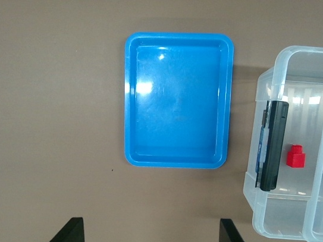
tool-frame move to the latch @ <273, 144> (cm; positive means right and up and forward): [21.6, 3.9, 28.2]
